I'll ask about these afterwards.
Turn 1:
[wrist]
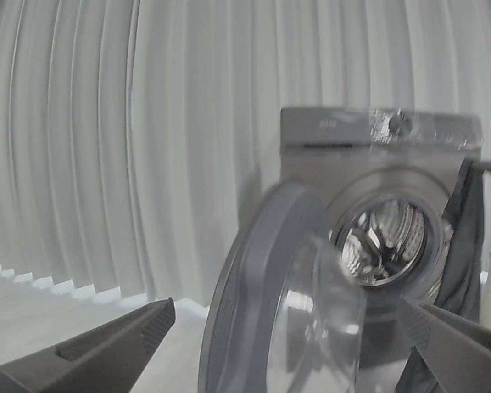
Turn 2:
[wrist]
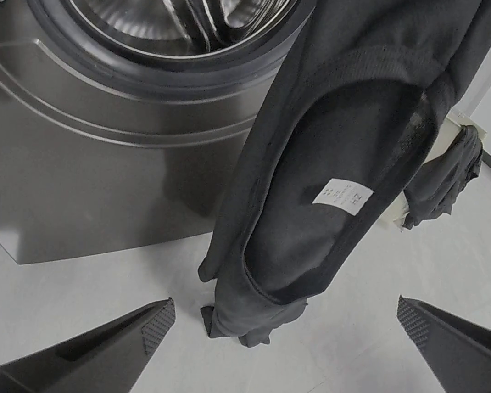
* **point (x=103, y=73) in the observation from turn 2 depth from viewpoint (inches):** 8.1
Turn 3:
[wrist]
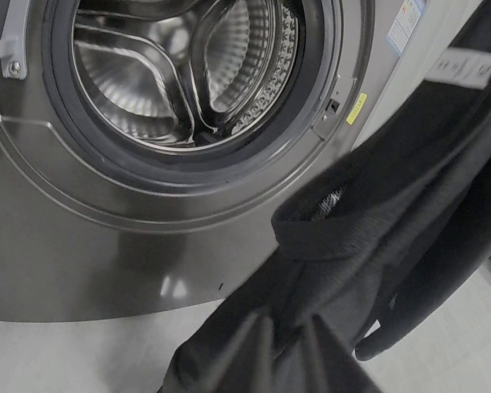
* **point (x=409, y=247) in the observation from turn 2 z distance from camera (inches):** 23.6
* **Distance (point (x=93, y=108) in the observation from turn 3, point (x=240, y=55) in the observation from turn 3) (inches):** 16.0
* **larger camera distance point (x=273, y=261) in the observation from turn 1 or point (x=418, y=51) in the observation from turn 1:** point (x=418, y=51) in the observation from turn 1
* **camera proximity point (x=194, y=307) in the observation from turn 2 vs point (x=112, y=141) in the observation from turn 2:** point (x=112, y=141) in the observation from turn 2
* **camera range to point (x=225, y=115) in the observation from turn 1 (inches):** 37.3
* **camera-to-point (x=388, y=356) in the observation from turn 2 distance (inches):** 14.9
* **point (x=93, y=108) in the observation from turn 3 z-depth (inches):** 10.1
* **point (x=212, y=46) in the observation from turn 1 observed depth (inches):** 35.3
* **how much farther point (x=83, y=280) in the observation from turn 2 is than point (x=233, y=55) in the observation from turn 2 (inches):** 3.1
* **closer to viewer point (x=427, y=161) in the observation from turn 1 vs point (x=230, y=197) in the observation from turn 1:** point (x=427, y=161) in the observation from turn 1
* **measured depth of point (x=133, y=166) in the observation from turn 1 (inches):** 40.8
